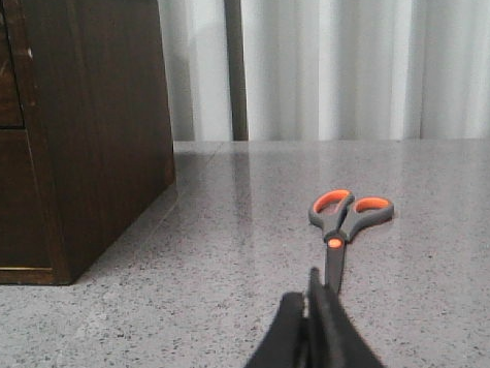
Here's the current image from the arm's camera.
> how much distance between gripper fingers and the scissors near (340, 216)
Around 34.9 cm to the scissors near (340, 216).
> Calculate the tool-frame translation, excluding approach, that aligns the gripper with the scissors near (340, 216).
Go 3.0 cm right and 11.5 cm down.
